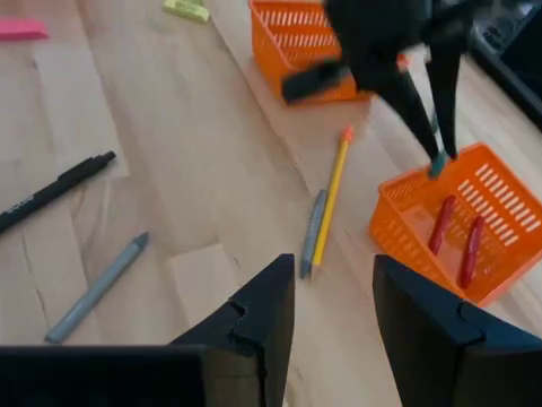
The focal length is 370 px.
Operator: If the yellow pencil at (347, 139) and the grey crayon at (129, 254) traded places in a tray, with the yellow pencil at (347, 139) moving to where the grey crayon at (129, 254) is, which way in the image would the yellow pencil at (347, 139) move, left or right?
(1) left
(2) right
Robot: (1) left
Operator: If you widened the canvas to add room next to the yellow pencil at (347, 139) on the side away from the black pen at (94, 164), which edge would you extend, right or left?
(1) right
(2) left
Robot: (1) right
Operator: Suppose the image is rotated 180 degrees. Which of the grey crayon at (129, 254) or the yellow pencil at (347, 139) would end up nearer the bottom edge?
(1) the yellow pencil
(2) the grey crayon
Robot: (1) the yellow pencil
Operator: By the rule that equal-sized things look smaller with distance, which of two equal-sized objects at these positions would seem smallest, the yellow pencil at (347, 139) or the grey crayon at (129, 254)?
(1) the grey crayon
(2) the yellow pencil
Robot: (2) the yellow pencil
